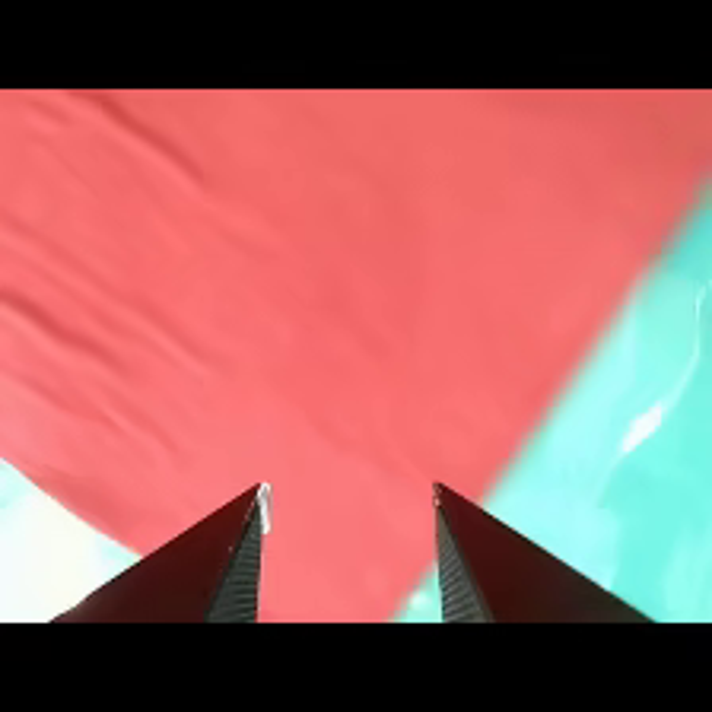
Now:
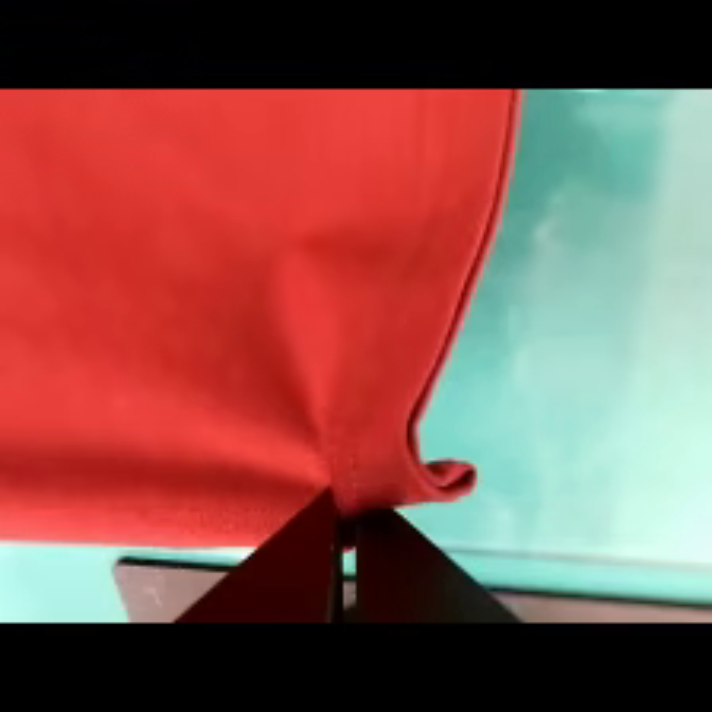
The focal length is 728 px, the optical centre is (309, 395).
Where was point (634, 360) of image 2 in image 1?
out of view
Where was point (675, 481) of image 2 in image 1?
out of view
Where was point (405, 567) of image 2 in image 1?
on the gripper
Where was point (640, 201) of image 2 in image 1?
out of view
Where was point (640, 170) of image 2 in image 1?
out of view
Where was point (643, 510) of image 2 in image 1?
out of view
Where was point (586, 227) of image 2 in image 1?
out of view
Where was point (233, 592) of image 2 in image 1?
on the gripper
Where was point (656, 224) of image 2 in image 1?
out of view
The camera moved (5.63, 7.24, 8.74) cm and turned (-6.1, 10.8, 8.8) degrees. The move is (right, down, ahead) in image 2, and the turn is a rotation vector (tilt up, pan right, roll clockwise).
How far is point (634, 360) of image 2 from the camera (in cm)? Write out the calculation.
Match in image 1: out of view, so can't triangulate
Estimated depth ≈ 21.4 cm
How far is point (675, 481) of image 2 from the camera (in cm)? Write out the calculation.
Match in image 1: out of view, so can't triangulate
Estimated depth ≈ 23.6 cm
